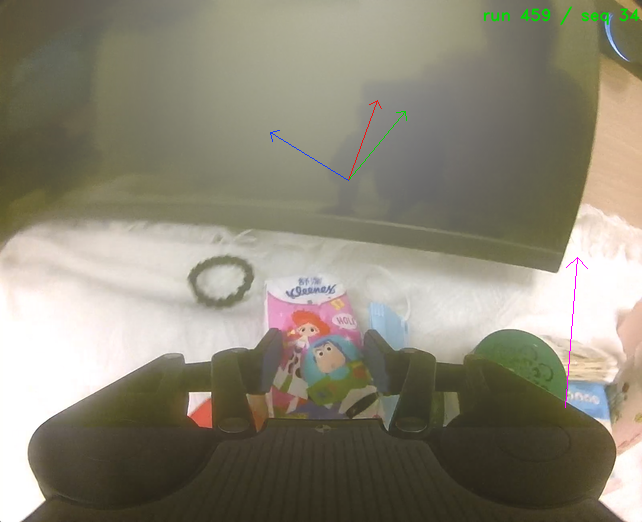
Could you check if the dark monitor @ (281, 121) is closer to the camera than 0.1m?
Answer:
no
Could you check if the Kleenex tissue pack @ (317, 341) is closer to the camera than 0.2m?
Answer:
yes
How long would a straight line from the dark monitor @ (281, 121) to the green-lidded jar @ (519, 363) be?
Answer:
About 0.198m.
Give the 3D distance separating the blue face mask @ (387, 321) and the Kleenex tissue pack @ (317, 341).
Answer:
The distance is about 0.056m.
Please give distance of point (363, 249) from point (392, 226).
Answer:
My estimate is 0.064m.
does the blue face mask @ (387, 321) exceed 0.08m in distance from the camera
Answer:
yes
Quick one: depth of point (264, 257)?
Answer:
Roughly 0.251m from the viewpoint.
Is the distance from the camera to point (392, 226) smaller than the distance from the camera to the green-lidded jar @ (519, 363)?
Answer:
no
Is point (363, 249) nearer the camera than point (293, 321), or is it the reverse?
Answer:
It looks like point (293, 321) is nearer.
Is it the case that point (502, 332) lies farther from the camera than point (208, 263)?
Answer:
no
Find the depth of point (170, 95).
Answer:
0.166m from the camera.
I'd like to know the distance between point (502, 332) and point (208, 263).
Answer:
Straight line: 0.225m.
